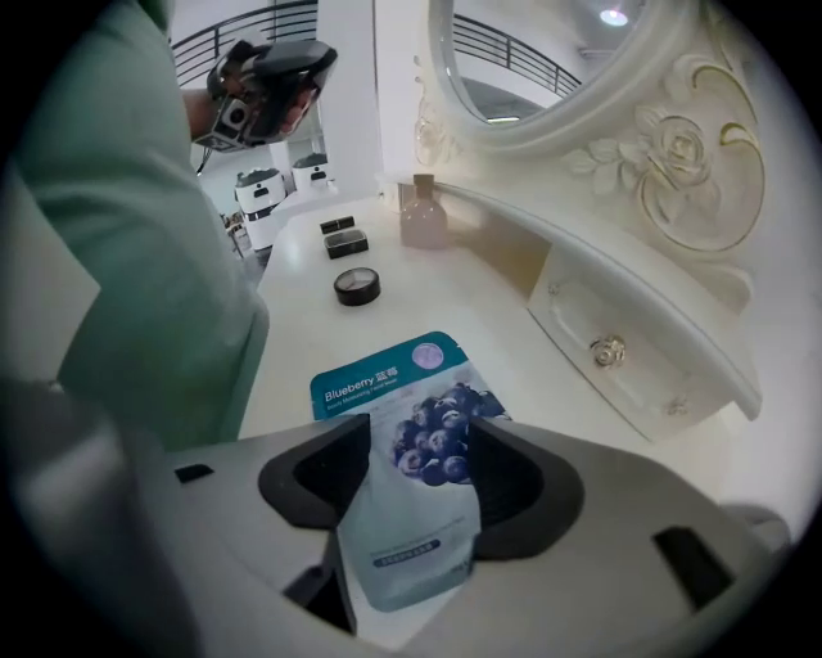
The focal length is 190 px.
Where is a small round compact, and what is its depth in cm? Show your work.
Position in the image: (355, 287)
Edges: (334, 286), (379, 286)
Span in the image = 379 - 334 = 45 px
Real span: about 4.9 cm
Depth = focal length * real span / span in the image = 190 * 4.9 / 45 = 20.7 cm
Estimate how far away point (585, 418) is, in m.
0.103
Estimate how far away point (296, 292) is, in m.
0.224
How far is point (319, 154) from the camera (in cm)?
158.4
